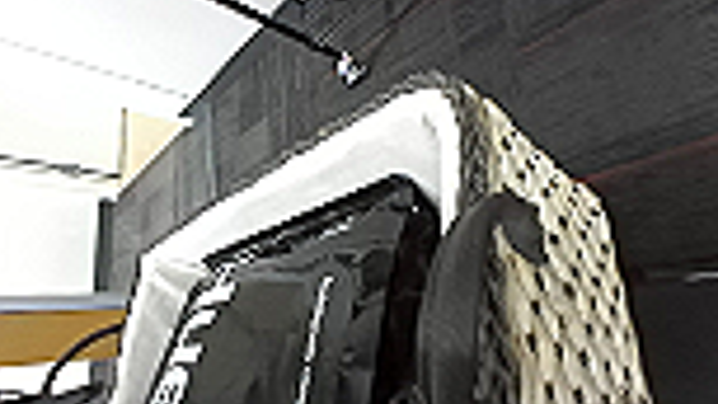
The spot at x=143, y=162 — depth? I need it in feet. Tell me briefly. Close to 8.9 ft.
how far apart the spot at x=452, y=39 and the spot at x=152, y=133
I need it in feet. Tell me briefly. 7.3 ft or so.
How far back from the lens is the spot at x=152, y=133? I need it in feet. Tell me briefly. Its depth is about 8.7 ft.
